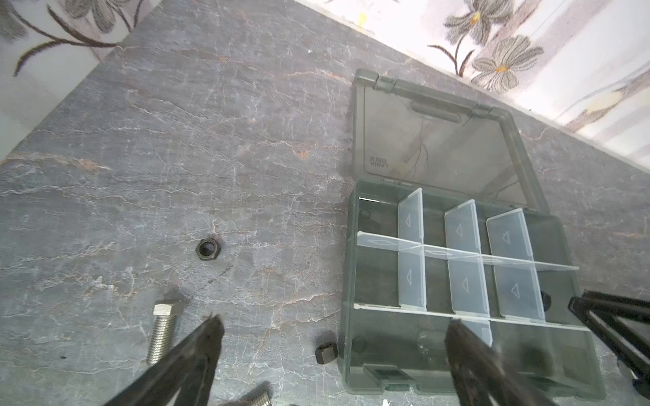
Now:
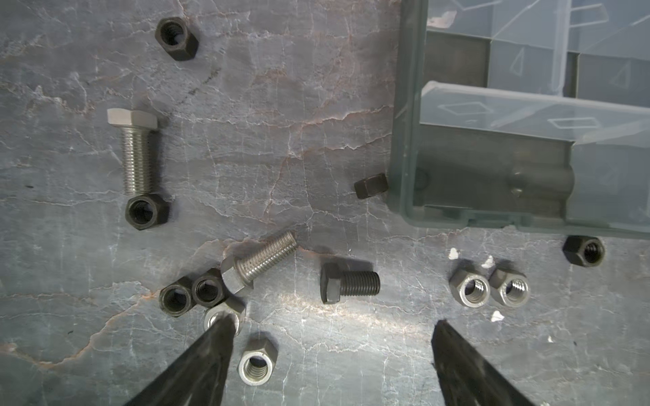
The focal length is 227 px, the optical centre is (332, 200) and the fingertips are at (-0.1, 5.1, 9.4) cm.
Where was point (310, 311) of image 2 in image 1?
out of view
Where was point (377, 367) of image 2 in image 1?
out of view
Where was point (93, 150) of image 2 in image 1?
[127, 325]
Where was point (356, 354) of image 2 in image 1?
out of view
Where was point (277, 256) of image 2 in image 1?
out of view
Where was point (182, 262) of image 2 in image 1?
out of view
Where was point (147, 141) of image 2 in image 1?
[172, 322]
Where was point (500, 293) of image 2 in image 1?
out of view
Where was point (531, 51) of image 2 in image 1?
[413, 274]
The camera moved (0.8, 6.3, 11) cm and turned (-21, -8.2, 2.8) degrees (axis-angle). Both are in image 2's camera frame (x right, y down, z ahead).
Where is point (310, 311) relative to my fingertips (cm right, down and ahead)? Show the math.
Match in image 1: out of view, so can't triangulate
Depth by eye: about 16.9 cm
Right of the camera: about -1.6 cm
Down from the camera: about 7.7 cm
Offset = (right, down, depth) - fingertips = (-1.6, 7.7, 16.9) - (-0.1, 5.1, 9.4) = (-1.5, 2.6, 7.5) cm
Between the fingers? no
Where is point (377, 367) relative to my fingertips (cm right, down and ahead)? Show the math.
Match in image 1: out of view, so can't triangulate
Depth by eye: about 17.4 cm
Right of the camera: about 3.5 cm
Down from the camera: about 12.0 cm
Offset = (right, down, depth) - fingertips = (3.5, 12.0, 17.4) - (-0.1, 5.1, 9.4) = (3.6, 6.9, 8.0) cm
Between the fingers? no
